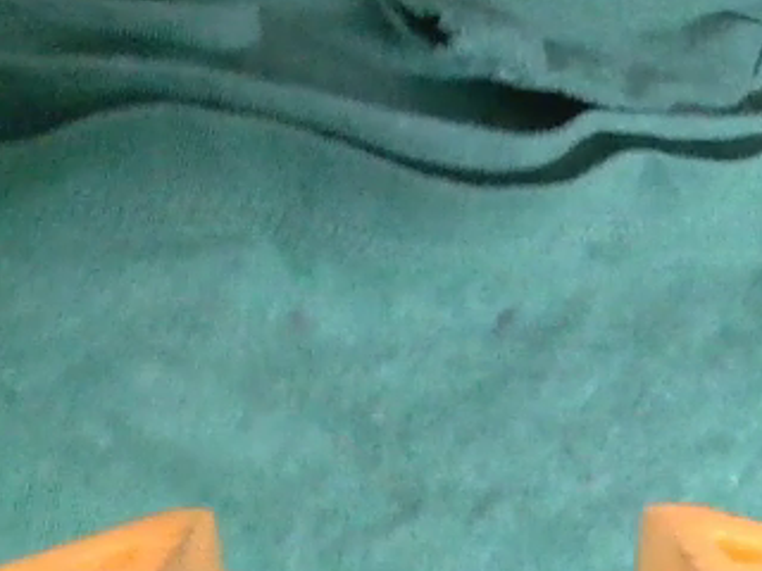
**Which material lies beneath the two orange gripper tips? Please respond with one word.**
Fabric

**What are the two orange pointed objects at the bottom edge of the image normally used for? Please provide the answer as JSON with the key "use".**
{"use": "gripping and picking up objects"}

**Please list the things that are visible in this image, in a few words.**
Teal-green fabric with folds; two orange gripper tips

**To center the gripper on the green cloth near (358, 350), go left or right? Reply in plain English.**
Left, judging by the image.

